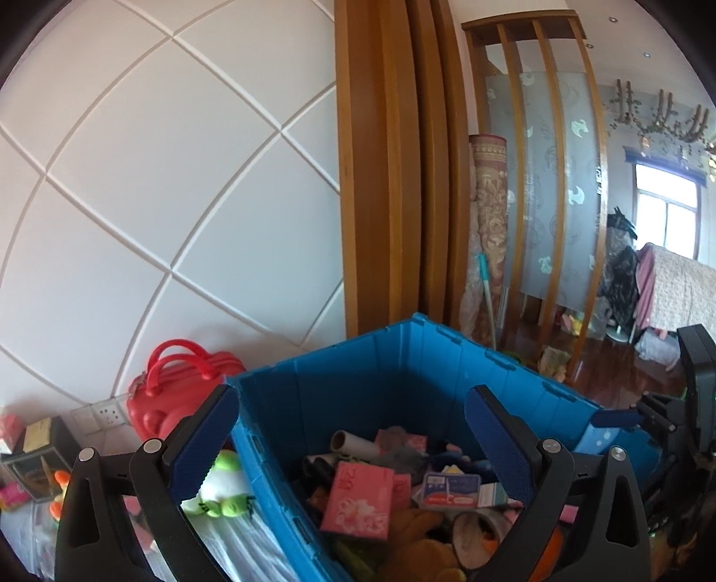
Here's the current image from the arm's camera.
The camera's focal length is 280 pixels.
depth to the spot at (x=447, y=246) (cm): 84
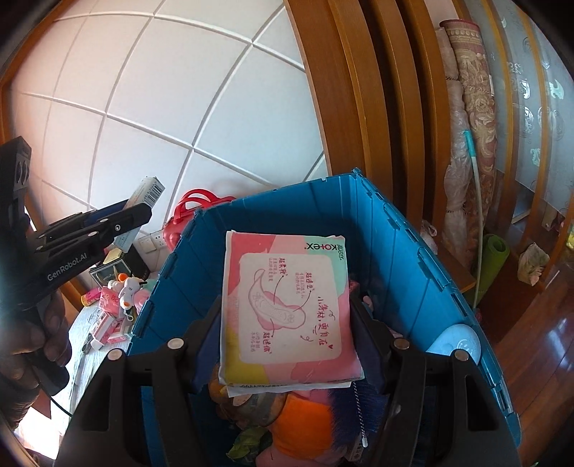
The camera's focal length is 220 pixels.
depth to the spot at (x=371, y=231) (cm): 40
